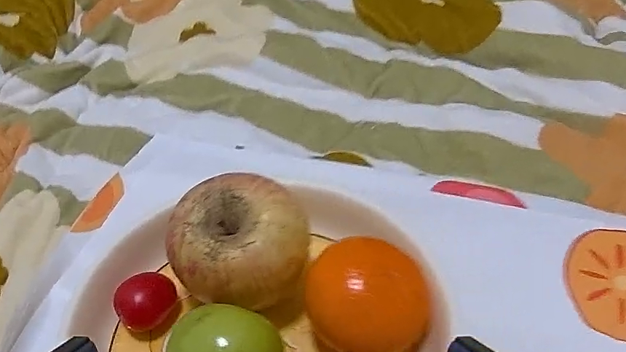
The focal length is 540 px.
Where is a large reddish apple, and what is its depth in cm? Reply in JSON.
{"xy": [238, 238], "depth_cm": 25.6}
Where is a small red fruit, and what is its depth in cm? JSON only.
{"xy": [144, 300], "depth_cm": 28.0}
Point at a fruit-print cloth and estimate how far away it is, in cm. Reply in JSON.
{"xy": [513, 260], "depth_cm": 30.3}
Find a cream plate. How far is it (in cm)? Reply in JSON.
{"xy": [96, 276], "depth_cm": 28.8}
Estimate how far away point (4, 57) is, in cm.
87.3
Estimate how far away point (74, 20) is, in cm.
97.6
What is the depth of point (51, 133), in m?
0.782
